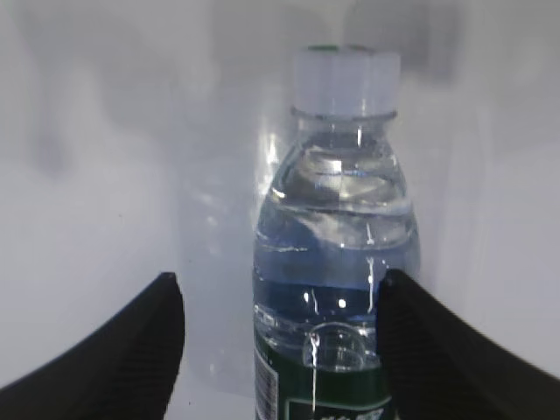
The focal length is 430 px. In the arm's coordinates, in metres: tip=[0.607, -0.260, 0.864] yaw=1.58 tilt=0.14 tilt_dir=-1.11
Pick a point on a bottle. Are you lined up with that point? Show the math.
Bottle: pixel (337, 254)
Where the gripper would land: (293, 183)
Offset right in the image ≈ 0.018 m
Offset up in the image ≈ -0.005 m
Image right, in the arm's axes = (cos(yaw), sin(yaw)) = (cos(1.58), sin(1.58)) = (-0.009, 1.000)
Image up, in the arm's axes = (-sin(yaw), cos(yaw)) = (-1.000, -0.009)
Move = offset right × image right + offset up × image up = 0.018 × (-0.009, 1.000) + (-0.005) × (-1.000, -0.009) = (0.005, 0.018) m
New position = tip + move = (0.607, -0.260) + (0.005, 0.018) = (0.612, -0.242) m
Distance to move = √(0.005² + 0.018²) = 0.019 m
Lined up (within 0.02 m)? 0.019 < 0.02, so yes
